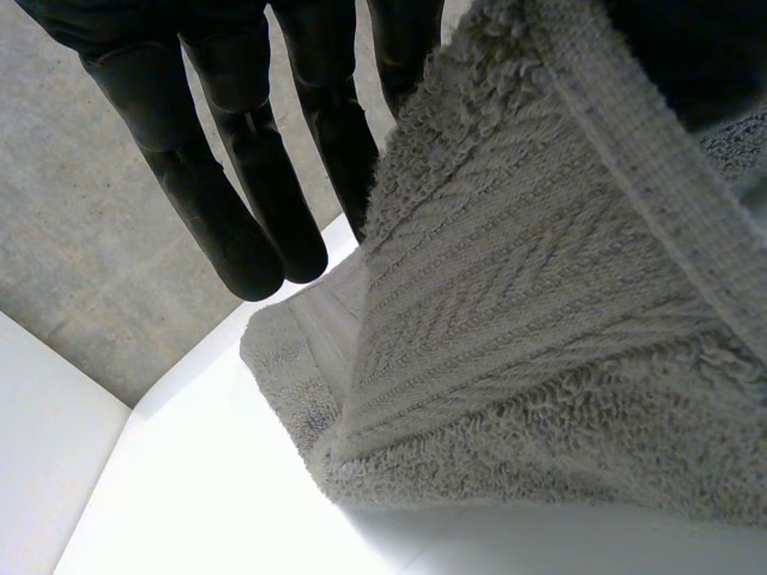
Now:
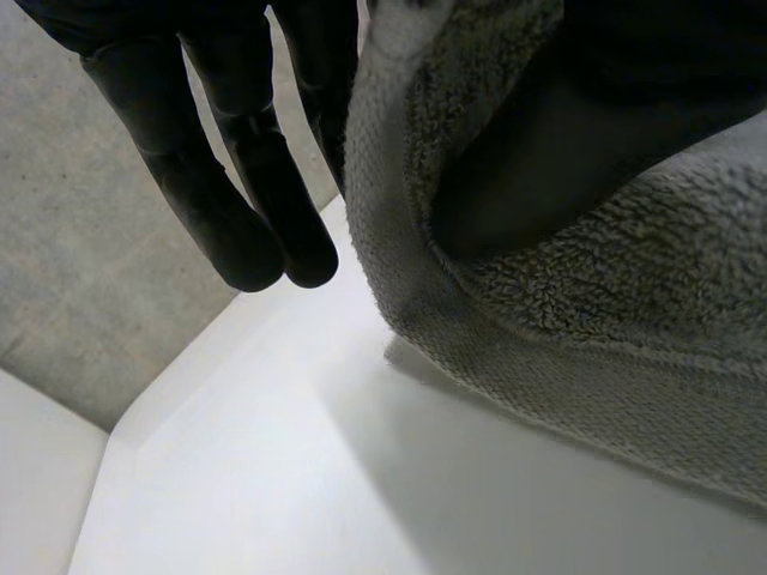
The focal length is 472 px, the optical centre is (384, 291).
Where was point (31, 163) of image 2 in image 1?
[82, 174]
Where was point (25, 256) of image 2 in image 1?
[73, 252]
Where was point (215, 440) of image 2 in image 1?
[199, 418]
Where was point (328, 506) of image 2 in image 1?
[252, 471]
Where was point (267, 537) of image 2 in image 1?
[210, 493]
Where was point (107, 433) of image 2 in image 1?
[130, 408]
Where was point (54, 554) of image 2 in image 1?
[72, 502]
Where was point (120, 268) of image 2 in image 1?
[150, 267]
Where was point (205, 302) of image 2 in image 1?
[222, 300]
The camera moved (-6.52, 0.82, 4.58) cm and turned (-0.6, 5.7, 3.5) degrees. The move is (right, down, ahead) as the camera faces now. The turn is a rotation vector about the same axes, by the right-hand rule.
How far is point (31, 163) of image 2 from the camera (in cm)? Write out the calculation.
Match in image 1: (82, 174)
Lens distortion: small
Corrected for the turn = (82, 174) rotated by (0.6, -5.7, -3.5) degrees = (3, 181)
Shift in x = 3 - 31 = -28 px
Pixels from centre = 3 - 384 = -381 px
Depth = (focal length * move right - pixels from centre * move ahead) / shift = (472 * (-6.52) - (-381) * 4.58) / (-28) = (-3077.44 - (-1744.98)) / (-28) = -1332.46 / (-28) = 47.6 cm
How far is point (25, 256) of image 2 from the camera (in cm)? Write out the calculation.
Match in image 1: (73, 252)
Lens distortion: small
Corrected for the turn = (73, 252) rotated by (0.6, -5.7, -3.5) degrees = (-2, 266)
Shift in x = -2 - 25 = -27 px
Pixels from centre = -2 - 384 = -386 px
Depth = (focal length * move right - pixels from centre * move ahead) / shift = (472 * (-6.52) - (-386) * 4.58) / (-27) = (-3077.44 - (-1767.88)) / (-27) = -1309.56 / (-27) = 48.5 cm
